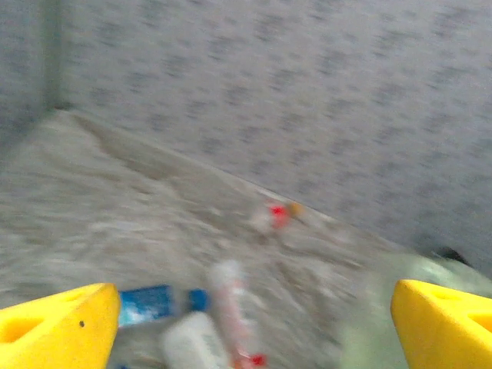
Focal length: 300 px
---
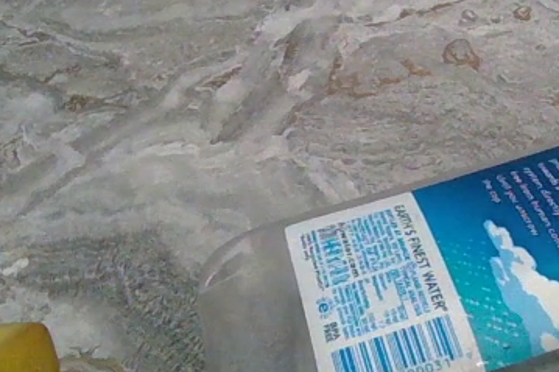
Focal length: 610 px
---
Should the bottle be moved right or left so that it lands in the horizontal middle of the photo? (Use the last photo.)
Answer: Left.
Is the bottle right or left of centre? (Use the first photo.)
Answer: Left.
